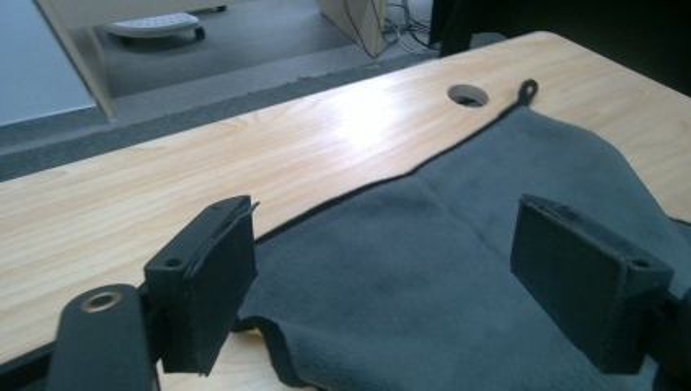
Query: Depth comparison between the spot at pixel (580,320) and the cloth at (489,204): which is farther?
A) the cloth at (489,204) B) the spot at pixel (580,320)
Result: A
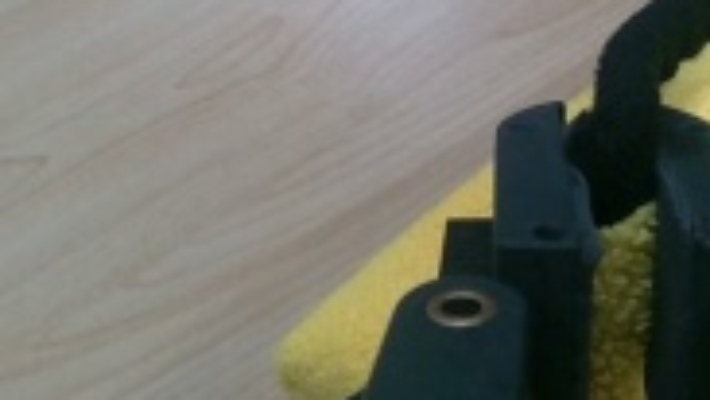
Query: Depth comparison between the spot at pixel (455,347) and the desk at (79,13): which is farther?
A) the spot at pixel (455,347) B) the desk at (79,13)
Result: B
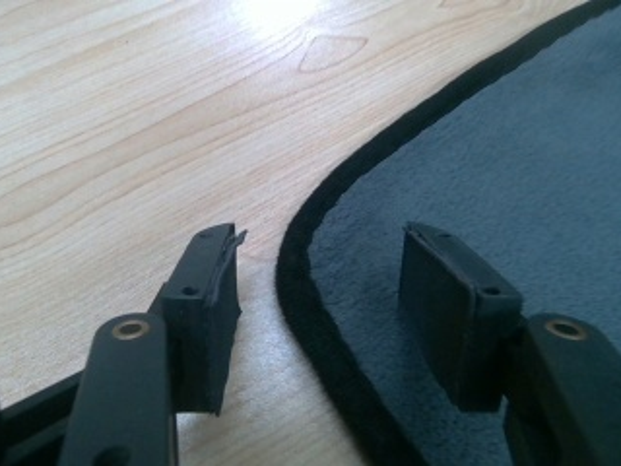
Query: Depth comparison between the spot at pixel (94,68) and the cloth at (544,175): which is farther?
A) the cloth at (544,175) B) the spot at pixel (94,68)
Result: B
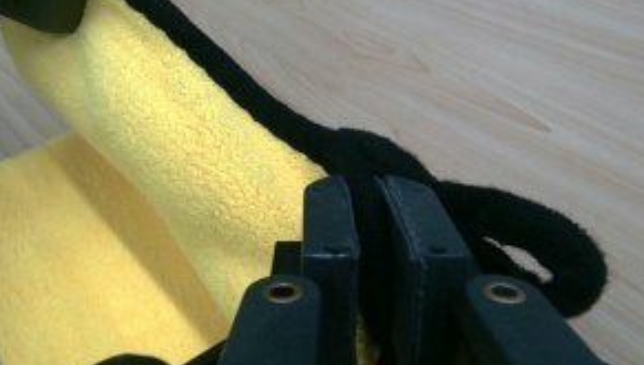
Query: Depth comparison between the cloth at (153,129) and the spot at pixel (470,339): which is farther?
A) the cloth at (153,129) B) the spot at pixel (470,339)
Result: A
